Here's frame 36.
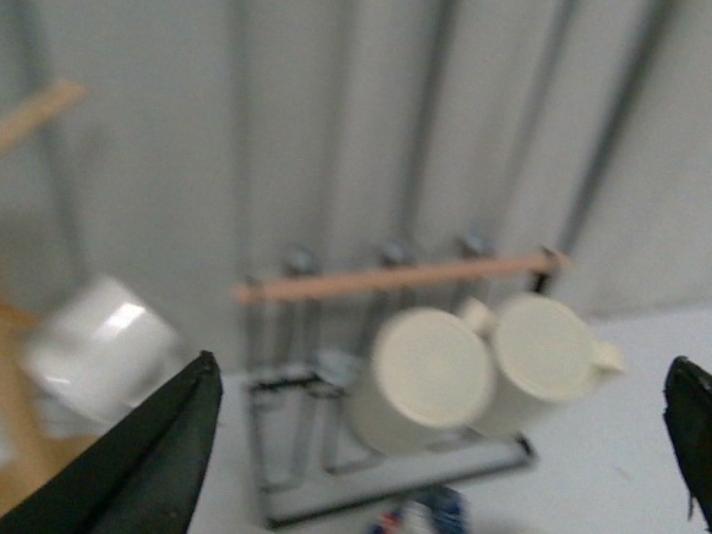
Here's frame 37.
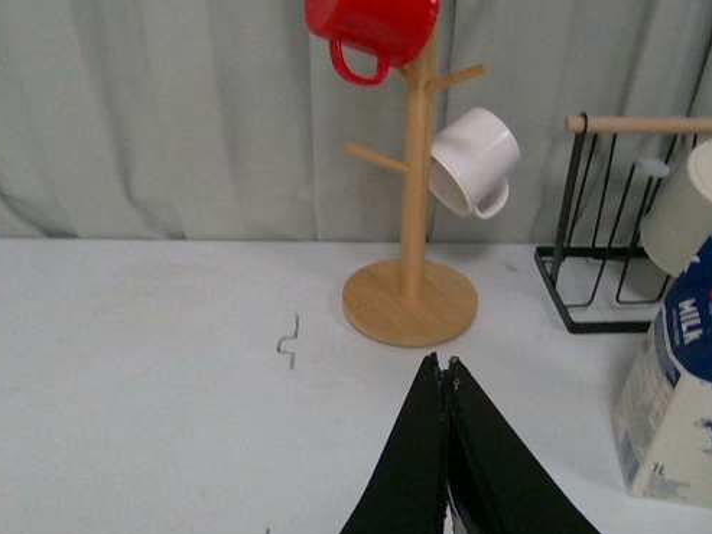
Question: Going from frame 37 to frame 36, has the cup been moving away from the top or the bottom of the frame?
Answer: the top

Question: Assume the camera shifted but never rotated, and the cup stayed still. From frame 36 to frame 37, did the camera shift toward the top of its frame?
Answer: no

